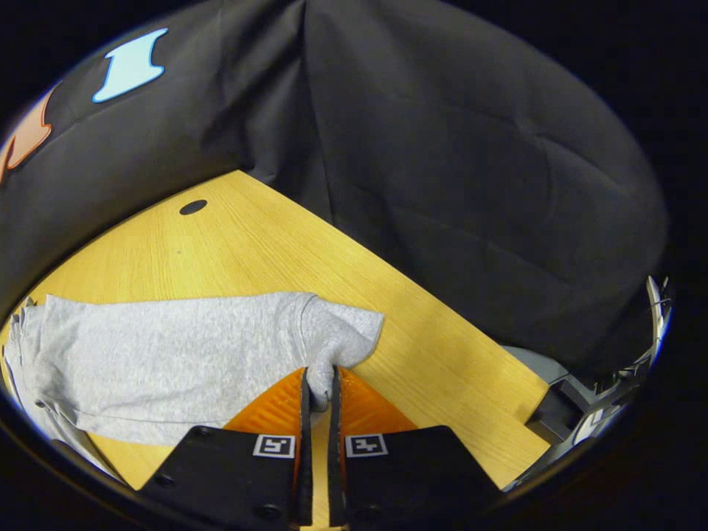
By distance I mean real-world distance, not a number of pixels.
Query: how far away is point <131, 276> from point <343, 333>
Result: About 27.8 centimeters
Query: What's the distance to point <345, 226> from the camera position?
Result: About 74.1 centimeters
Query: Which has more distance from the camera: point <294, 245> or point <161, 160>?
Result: Point <161, 160>
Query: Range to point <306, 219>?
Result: About 29.1 centimeters
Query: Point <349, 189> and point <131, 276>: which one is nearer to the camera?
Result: Point <131, 276>
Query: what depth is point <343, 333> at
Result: About 15.2 centimeters
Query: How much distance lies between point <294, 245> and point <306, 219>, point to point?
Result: About 5.9 centimeters
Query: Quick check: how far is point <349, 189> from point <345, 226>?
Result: About 14.5 centimeters
